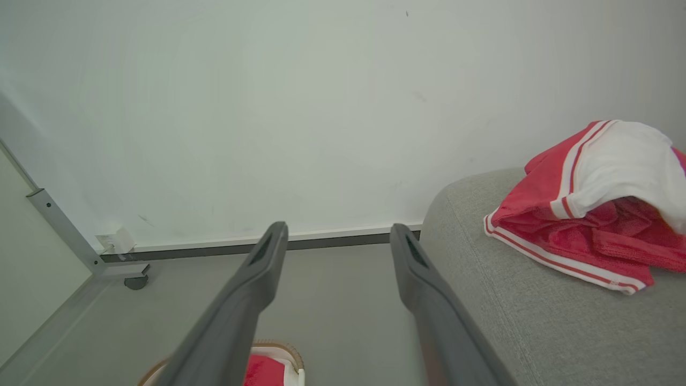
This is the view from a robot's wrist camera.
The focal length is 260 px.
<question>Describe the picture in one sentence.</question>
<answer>A gripper's two dark fingers point toward a pale wall and grey floor, with crumpled red and white fabric lying on a grey upholstered surface at the right.</answer>
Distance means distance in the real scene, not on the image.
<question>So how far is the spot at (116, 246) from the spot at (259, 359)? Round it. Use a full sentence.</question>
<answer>The spot at (259, 359) lies at a distance from the spot at (116, 246) of about 0.77 metres.</answer>
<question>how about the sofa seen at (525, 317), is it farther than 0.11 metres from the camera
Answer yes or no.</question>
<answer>yes</answer>
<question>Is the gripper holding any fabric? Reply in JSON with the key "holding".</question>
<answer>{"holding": false}</answer>
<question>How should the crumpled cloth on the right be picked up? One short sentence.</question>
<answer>Pinch a raised fold of the cloth and lift it gently.</answer>
